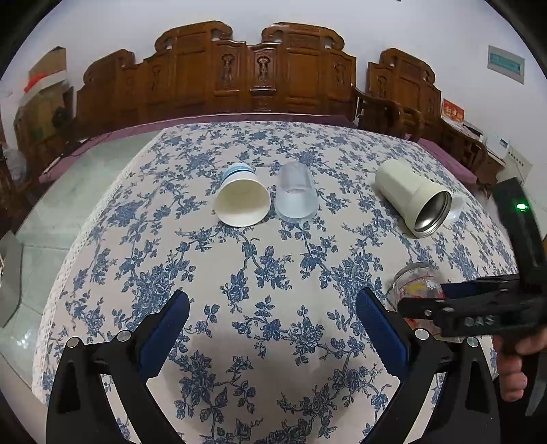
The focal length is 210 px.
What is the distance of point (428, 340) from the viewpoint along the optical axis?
0.193 ft

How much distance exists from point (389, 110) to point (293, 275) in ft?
3.087

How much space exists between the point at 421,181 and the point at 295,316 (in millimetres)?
269

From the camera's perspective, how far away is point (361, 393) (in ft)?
0.456

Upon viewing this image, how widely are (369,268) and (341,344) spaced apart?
10.7 cm

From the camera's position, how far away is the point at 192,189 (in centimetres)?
33.9

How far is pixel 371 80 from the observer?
1038 millimetres

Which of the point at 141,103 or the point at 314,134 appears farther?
the point at 141,103

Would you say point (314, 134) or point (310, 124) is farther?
point (310, 124)

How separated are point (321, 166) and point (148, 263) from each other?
365 mm

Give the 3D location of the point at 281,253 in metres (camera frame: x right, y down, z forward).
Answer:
(0.010, 0.026, 0.254)

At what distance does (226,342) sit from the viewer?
17.4 centimetres

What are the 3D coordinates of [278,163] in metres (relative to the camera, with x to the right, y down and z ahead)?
(0.010, -0.141, 0.412)

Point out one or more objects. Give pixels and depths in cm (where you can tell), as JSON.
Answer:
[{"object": "cream flask", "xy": [410, 202], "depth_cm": 26.0}, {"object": "paper cup", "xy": [241, 198], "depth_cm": 26.2}, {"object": "carved wooden bench", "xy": [239, 72], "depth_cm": 100.3}, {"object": "clear cup", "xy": [296, 196]}]

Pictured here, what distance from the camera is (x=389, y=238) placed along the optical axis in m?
0.282

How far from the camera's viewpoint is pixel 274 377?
154 mm

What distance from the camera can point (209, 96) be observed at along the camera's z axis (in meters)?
1.067

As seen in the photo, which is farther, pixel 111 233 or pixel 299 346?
pixel 111 233
